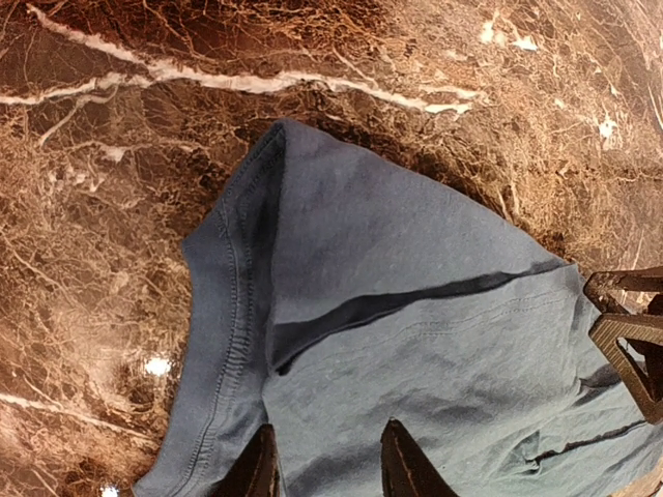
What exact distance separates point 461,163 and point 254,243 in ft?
0.343

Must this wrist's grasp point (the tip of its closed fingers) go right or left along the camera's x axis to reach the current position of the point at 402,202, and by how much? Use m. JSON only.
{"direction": "right", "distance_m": 0.027}

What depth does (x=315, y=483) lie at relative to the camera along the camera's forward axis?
0.492 ft

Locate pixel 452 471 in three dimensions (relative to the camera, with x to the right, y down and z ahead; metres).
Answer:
(0.084, 0.143, 0.188)

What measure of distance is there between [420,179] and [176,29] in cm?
12.1

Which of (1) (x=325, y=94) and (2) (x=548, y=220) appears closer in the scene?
(1) (x=325, y=94)

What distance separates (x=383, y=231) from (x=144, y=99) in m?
0.111

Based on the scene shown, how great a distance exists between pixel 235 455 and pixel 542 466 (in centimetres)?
23.5

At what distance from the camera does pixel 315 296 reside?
0.421ft

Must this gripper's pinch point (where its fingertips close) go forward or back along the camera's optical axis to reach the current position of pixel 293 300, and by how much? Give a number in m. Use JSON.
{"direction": "forward", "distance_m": 0.033}

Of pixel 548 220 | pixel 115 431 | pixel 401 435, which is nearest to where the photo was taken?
pixel 401 435

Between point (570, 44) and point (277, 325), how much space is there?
24.1 centimetres

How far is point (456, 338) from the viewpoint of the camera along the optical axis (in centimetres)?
15.8

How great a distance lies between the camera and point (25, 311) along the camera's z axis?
12.8cm

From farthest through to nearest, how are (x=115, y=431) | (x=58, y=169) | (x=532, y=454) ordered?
(x=532, y=454), (x=115, y=431), (x=58, y=169)

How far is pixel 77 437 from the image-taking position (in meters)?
0.143

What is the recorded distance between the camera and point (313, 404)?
14.3 cm

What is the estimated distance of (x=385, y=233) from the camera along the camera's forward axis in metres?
0.129

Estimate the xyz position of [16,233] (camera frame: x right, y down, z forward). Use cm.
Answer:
(-14.1, -0.8, 12.1)

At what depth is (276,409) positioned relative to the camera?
13.8cm

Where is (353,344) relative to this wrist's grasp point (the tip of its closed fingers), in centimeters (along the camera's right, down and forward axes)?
(1.0, -1.6, 4.6)

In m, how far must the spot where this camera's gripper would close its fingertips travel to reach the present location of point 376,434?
0.077

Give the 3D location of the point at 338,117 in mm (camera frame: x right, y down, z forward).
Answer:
(7, -56, 144)

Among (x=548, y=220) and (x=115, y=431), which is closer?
(x=115, y=431)

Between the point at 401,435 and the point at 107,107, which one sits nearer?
the point at 401,435

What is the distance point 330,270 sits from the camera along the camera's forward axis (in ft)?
0.415

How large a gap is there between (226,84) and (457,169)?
0.112 meters
